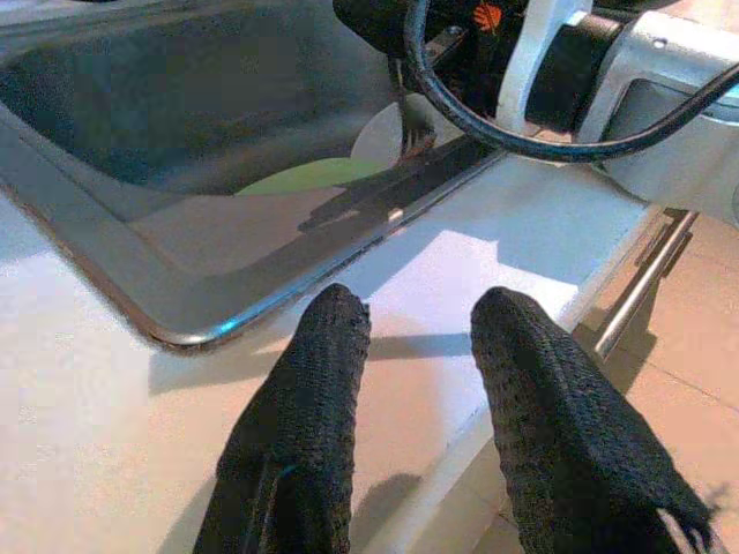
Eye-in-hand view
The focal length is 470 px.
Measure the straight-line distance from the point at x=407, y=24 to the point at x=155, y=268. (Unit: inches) About 4.5 inches.
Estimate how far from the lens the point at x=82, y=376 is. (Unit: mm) I'd estimate 133 millimetres.
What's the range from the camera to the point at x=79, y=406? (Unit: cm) Depth: 12.7 centimetres.
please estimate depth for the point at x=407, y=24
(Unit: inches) Depth: 5.3 inches.
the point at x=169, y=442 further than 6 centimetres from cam Yes.
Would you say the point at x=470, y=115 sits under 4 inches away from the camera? No.
